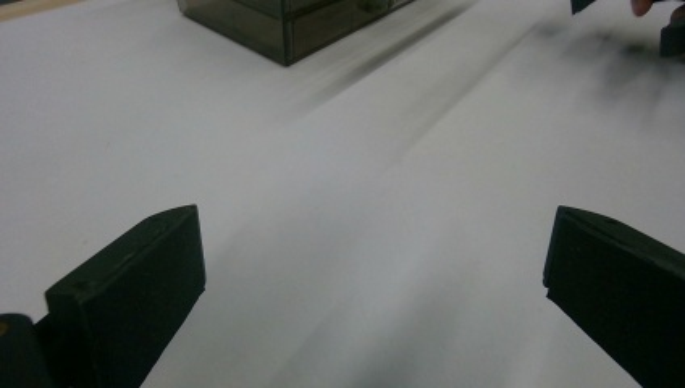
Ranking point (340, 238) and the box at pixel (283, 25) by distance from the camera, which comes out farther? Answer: The box at pixel (283, 25).
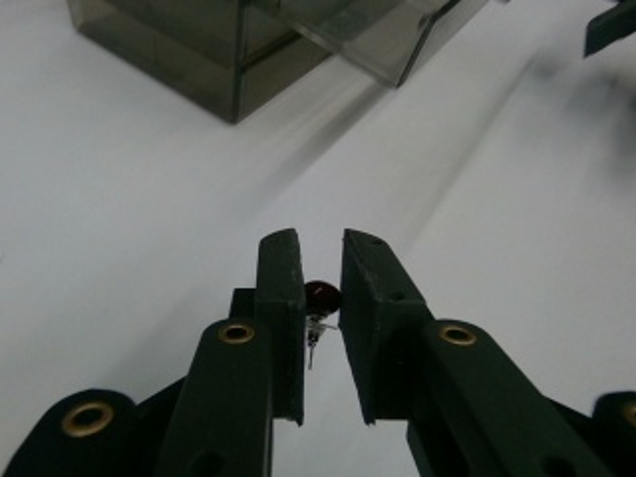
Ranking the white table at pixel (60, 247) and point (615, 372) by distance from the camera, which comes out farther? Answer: Point (615, 372).
